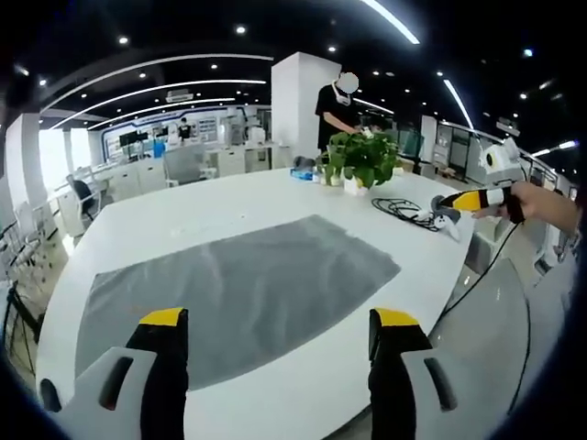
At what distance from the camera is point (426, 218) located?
0.617 meters

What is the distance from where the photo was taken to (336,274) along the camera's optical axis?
1.275 feet

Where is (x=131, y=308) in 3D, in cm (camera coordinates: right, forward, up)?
(-30.6, 26.2, -16.7)

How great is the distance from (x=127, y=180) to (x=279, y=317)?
2799 millimetres

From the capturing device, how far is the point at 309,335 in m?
0.262

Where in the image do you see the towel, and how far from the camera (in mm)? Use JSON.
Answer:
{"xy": [234, 293], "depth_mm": 336}

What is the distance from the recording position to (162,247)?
45.3 cm

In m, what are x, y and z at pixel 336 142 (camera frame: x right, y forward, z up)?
(0.228, 0.842, 0.380)

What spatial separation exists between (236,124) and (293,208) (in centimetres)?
316.2

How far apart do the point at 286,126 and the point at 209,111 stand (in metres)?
3.779

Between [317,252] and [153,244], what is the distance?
458 millimetres

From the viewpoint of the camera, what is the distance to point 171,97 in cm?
432.3

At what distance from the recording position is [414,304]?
0.300 meters

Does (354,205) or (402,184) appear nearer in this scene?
(354,205)

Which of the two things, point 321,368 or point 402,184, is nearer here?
point 321,368

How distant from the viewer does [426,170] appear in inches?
101.11

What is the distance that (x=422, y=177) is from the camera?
4.715ft
